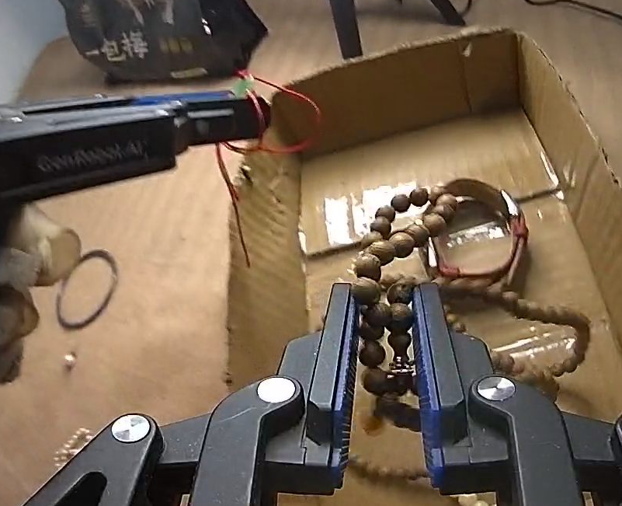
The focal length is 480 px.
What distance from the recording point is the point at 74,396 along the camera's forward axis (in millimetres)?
305

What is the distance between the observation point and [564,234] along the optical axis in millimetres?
225

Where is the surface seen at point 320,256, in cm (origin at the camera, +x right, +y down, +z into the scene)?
(0.5, 0.2, 27.9)

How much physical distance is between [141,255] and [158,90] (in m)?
0.21

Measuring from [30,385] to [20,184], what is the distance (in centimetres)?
30.1

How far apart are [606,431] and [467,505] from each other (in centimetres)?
14.0

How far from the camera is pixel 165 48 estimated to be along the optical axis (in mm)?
425

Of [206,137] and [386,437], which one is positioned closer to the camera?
[206,137]

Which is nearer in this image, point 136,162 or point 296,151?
point 136,162

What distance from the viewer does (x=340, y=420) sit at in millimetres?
78

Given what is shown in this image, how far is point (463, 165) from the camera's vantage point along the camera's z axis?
0.883ft

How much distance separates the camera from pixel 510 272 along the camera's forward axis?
21.2 centimetres

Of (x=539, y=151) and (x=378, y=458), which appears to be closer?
(x=378, y=458)

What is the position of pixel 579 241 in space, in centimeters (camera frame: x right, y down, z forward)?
(13.8, -0.2, 22.0)

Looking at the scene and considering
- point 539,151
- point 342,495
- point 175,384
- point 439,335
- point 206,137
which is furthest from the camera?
point 175,384

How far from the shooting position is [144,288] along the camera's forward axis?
12.92 inches

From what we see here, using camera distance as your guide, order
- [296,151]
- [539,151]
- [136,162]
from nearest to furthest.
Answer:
1. [136,162]
2. [539,151]
3. [296,151]

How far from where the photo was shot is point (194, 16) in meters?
0.37

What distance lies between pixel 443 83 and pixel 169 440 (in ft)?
0.85

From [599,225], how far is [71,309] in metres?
0.37

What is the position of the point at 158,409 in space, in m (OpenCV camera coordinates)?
(-0.095, 0.098, 0.275)

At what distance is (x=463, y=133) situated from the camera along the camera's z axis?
0.923 ft
